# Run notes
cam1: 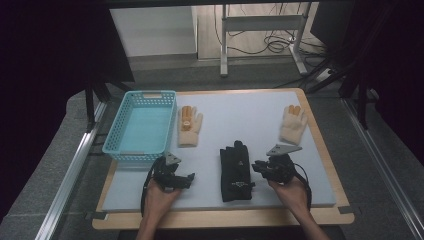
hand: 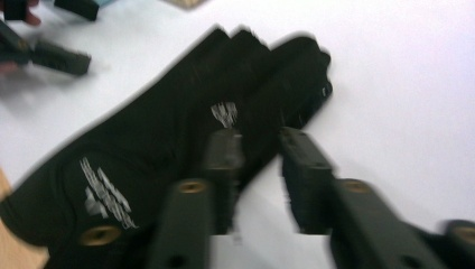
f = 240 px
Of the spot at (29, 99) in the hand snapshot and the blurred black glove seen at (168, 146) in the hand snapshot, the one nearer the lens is the blurred black glove seen at (168, 146) in the hand snapshot.
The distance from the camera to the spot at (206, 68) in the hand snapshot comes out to 20 cm.
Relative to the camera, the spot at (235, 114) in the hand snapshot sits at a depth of 17 cm.
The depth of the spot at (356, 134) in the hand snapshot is 16 cm.
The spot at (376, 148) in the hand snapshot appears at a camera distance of 16 cm.
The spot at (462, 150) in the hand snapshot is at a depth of 15 cm.
